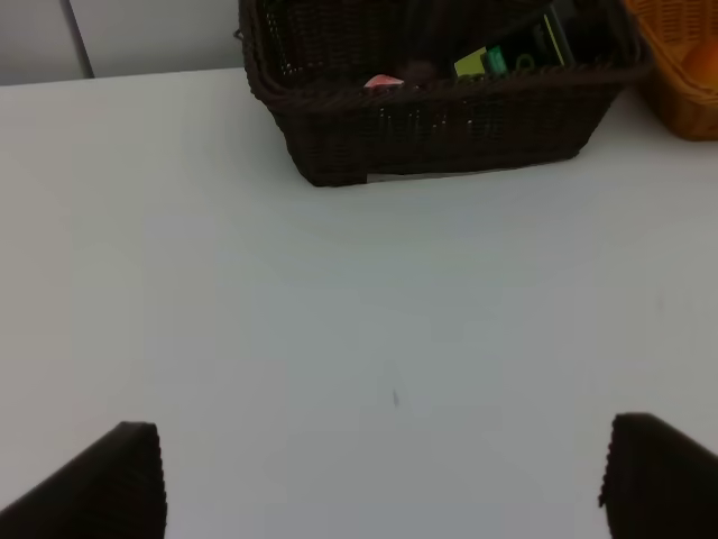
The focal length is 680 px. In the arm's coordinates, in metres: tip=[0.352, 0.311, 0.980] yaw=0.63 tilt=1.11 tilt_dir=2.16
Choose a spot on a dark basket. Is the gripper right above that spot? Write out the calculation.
Dark basket: at (449, 125)
Going straight down, the gripper lands: below the image
Error right in the image ≈ 0.077 m
Error up in the image ≈ 0.355 m
Image right, in the arm's axes = (cos(yaw), sin(yaw)) = (cos(0.63), sin(0.63)) = (0.808, 0.589)
Image up, in the arm's axes = (-sin(yaw), cos(yaw)) = (-0.589, 0.808)
Move = error right × image right + error up × image up = 0.077 × (0.808, 0.589) + 0.355 × (-0.589, 0.808) = (-0.147, 0.332) m
New position = tip + move = (0.352, 0.311) + (-0.147, 0.332) = (0.205, 0.643) m
Distance to move = √((-0.147)² + 0.332²) = 0.363 m
Lined up (within 0.02 m)? 0.363 ≥ 0.02, so no
